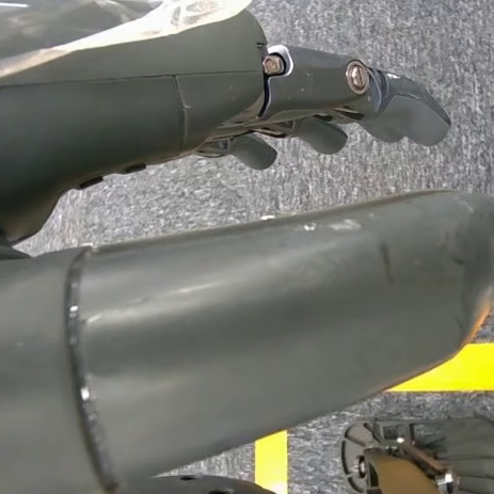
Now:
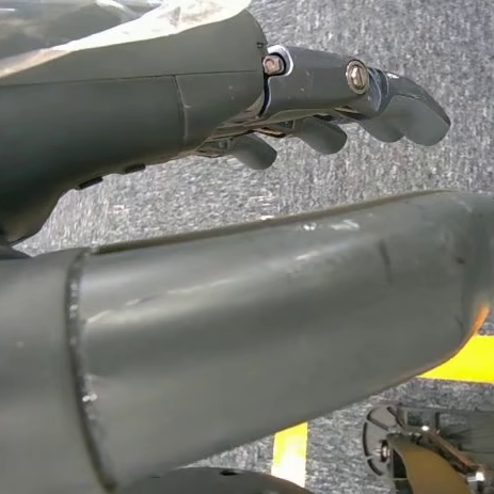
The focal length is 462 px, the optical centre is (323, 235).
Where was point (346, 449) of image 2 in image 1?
[326, 470]
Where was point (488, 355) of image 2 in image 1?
[456, 364]
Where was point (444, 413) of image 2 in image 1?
[418, 424]
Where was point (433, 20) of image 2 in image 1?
[383, 49]
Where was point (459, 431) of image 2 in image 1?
[434, 440]
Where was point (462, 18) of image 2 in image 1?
[409, 45]
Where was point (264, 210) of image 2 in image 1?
hidden
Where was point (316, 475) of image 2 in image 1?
out of view
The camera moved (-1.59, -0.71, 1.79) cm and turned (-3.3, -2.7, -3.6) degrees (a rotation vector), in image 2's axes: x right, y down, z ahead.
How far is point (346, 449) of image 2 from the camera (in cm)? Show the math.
In image 1: (326, 470)
Lens distortion: small
Without the rotation = (326, 470) rotated by (3.3, 2.7, 3.6) degrees = (334, 438)
Parallax in x = 334 - 346 = -12 px
Pixels from centre = 334 - 323 = 11 px
Depth = (focal length * move right - pixels from centre * move ahead) / parallax = (462 * (-1.59) - 11 * 1.79) / (-12) = (-734.58 - 19.69) / (-12) = -754.27 / (-12) = 62.9 cm
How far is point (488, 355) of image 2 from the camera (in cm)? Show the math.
In image 1: (456, 364)
Lens distortion: small
Without the rotation = (456, 364) rotated by (3.3, 2.7, 3.6) degrees = (470, 346)
Parallax in x = 470 - 488 = -18 px
Pixels from centre = 470 - 323 = 147 px
Depth = (focal length * move right - pixels from centre * move ahead) / parallax = (462 * (-1.59) - 147 * 1.79) / (-18) = (-734.58 - 263.13) / (-18) = -997.71 / (-18) = 55.4 cm
